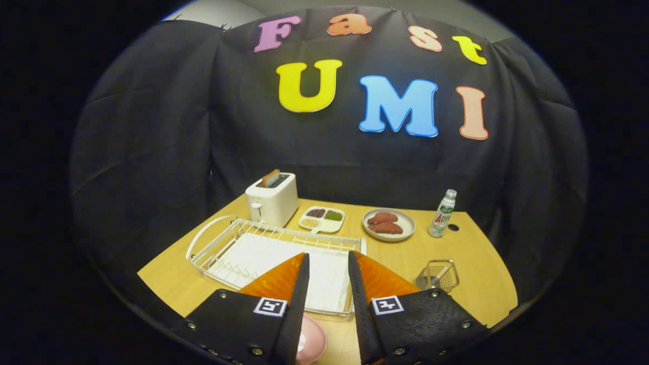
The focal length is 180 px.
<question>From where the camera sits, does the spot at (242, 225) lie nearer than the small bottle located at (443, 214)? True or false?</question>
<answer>false</answer>
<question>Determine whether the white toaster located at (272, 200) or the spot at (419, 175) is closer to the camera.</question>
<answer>the white toaster located at (272, 200)</answer>
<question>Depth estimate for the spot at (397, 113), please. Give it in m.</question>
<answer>0.660 m</answer>
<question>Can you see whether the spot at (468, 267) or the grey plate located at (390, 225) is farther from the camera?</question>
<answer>the grey plate located at (390, 225)</answer>
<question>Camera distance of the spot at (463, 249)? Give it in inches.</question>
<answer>16.6 in</answer>
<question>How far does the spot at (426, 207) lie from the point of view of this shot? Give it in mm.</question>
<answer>764 mm</answer>
